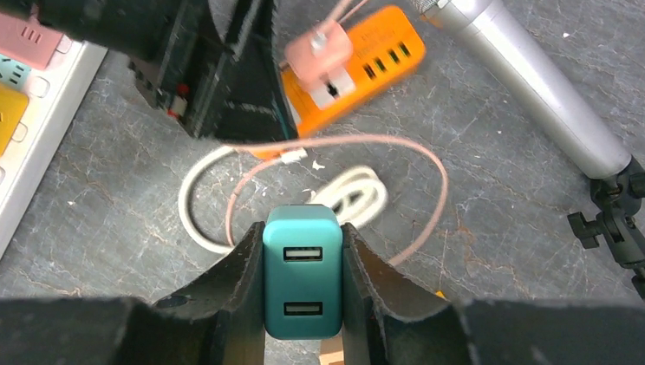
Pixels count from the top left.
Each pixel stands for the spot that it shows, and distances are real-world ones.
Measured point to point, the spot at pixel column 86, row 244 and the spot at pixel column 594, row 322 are 0.384 m apart.
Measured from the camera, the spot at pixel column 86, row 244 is 0.331 m away.
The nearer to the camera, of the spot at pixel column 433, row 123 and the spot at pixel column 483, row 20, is the spot at pixel column 483, row 20.
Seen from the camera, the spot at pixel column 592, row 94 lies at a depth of 0.316 m.
